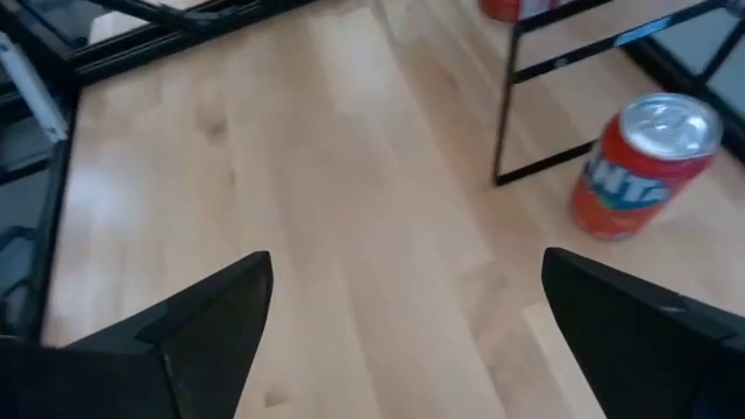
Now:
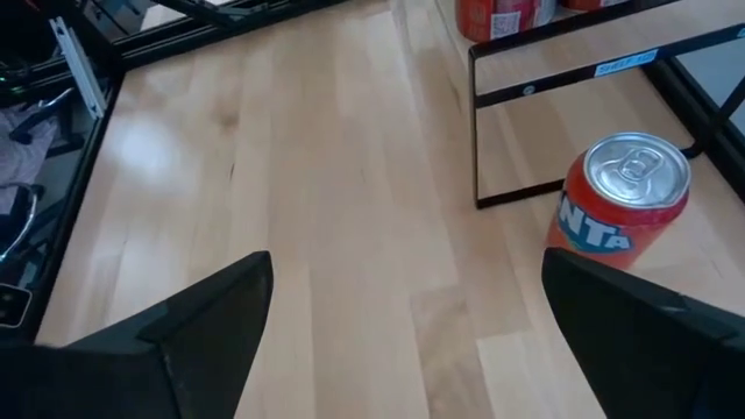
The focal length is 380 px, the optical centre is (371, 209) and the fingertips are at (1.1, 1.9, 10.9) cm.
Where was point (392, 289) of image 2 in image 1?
[429, 273]
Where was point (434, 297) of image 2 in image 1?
[473, 275]
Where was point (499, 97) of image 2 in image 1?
[535, 71]
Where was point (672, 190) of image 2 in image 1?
[704, 141]
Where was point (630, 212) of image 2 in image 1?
[671, 164]
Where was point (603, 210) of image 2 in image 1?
[645, 165]
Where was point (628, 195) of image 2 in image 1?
[666, 149]
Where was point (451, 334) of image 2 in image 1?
[496, 308]
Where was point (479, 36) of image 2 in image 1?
[507, 17]
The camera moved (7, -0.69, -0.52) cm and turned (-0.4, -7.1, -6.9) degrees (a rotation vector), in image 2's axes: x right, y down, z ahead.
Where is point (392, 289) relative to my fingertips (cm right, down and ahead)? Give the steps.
In image 1: (429, 273)
Lens distortion: small
With the camera's turn undone = (429, 273) rotated by (0.4, 7.1, 6.9) degrees = (470, 281)
Parallax in x = 470 - 392 = 78 px
Pixels from centre = 470 - 371 = 99 px
Depth = (focal length × move right - pixels from centre × move ahead) / parallax = (380 × 7 - 99 × (-0.52)) / 78 = (2660 - (-51.48)) / 78 = 2711.48 / 78 = 34.8 cm
Right of the camera = (x - centre x) × depth / focal length = (392 - 371) × 34.8 / 380 = 1.9 cm
Down from the camera = (y - centre y) × depth / focal length = (289 - 209) × 34.8 / 380 = 7.3 cm
From the fingertips = (right, down, depth) - fingertips = (1.9, 7.3, 34.8) - (1.1, 1.9, 10.9) = (0.8, 5.4, 23.9) cm
Between the fingers? no
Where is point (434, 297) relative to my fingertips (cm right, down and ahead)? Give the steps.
In image 1: (473, 275)
Lens distortion: small
With the camera's turn undone = (473, 275) rotated by (0.4, 7.1, 6.9) degrees = (516, 290)
Parallax in x = 516 - 434 = 82 px
Pixels from centre = 516 - 371 = 145 px
Depth = (focal length × move right - pixels from centre × move ahead) / parallax = (380 × 7 - 145 × (-0.52)) / 82 = (2660 - (-75.4)) / 82 = 2735.4 / 82 = 33.4 cm
Right of the camera = (x - centre x) × depth / focal length = (434 - 371) × 33.4 / 380 = 5.5 cm
Down from the camera = (y - centre y) × depth / focal length = (297 - 209) × 33.4 / 380 = 7.7 cm
From the fingertips = (right, down, depth) - fingertips = (5.5, 7.7, 33.4) - (1.1, 1.9, 10.9) = (4.4, 5.8, 22.5) cm
Between the fingers? no
